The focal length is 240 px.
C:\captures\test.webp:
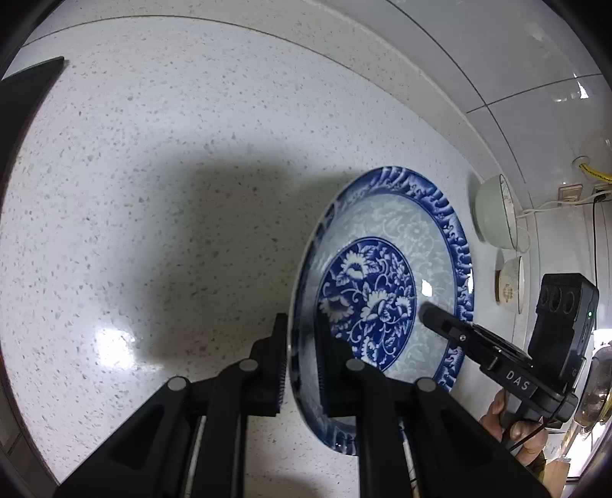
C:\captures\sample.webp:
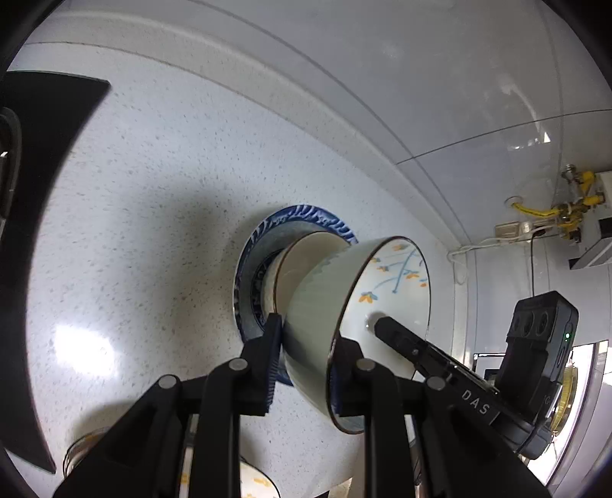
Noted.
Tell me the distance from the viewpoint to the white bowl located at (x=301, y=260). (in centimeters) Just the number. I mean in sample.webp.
16.8
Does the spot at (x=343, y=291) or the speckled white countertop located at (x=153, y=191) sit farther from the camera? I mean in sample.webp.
speckled white countertop located at (x=153, y=191)
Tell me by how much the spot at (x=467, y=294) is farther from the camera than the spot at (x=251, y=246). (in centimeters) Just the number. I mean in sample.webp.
51.8
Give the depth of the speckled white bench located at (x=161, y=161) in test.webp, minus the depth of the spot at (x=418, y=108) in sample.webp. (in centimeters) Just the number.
-13.7
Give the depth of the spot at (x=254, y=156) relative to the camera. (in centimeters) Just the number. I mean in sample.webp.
25.4
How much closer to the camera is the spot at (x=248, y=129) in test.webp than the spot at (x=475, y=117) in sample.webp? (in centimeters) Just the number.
8.8
